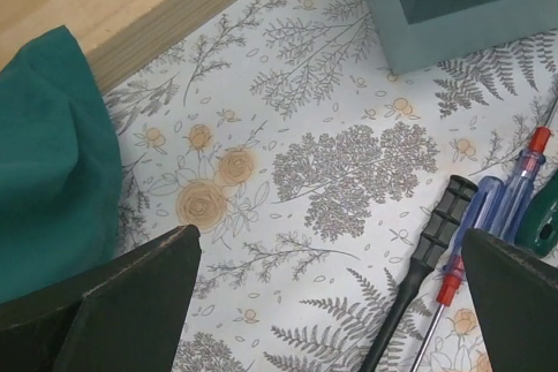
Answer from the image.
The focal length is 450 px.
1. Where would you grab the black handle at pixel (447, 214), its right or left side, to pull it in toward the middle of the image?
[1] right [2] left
[2] left
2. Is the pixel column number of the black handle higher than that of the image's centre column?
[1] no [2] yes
[2] yes
